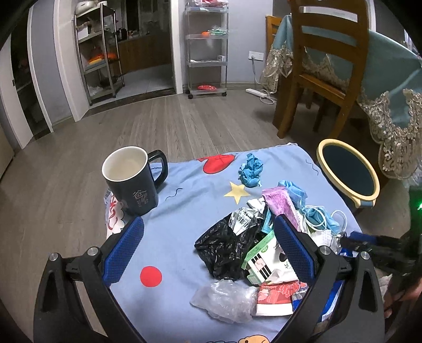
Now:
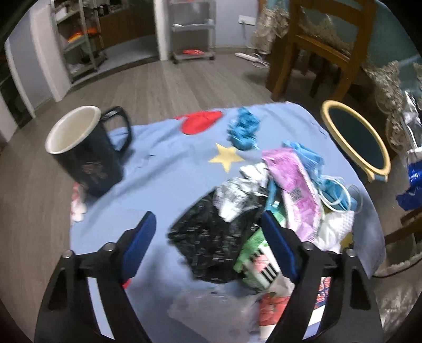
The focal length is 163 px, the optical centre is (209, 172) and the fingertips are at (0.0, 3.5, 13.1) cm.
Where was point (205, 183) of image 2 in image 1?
[222, 211]
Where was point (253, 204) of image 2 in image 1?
[254, 224]
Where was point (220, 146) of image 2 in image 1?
[233, 184]
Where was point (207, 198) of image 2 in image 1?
[223, 221]
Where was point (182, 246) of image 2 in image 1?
[204, 254]
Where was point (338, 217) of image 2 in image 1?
[319, 234]
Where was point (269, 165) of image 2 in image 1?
[266, 199]
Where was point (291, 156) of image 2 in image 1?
[283, 192]
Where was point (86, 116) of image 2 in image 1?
[137, 156]
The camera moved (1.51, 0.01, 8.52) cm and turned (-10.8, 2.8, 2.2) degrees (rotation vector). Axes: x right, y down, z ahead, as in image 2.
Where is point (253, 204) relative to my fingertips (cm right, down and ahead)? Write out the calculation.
Same point in image 1: (254, 224)
Lens distortion: too large to triangulate
Depth by eye: about 13.6 cm
Right of the camera = (x - centre x) * depth / focal length = (253 - 209) * 13.6 / 163 = 3.7 cm
Down from the camera = (y - centre y) * depth / focal length = (204 - 172) * 13.6 / 163 = 2.7 cm
From the fingertips = (right, down, depth) - fingertips = (3.7, 2.7, 13.6) - (0.0, 3.5, 13.1) = (3.7, -0.8, 0.5) cm
Between the fingers? maybe
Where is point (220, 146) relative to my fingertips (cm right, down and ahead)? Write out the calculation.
Same point in image 1: (233, 184)
Lens distortion: small
With the camera's turn undone = (233, 184) rotated by (10.8, -2.8, -2.2) degrees = (225, 152)
Disparity in y = 152 - 146 = 6 px, too small to triangulate
Depth by eye: about 25.5 cm
Right of the camera = (x - centre x) * depth / focal length = (220 - 209) * 25.5 / 163 = 1.7 cm
Down from the camera = (y - centre y) * depth / focal length = (146 - 172) * 25.5 / 163 = -4.1 cm
From the fingertips = (right, down, depth) - fingertips = (1.7, -4.1, 25.5) - (0.0, 3.5, 13.1) = (1.7, -7.6, 12.4) cm
Between the fingers? no
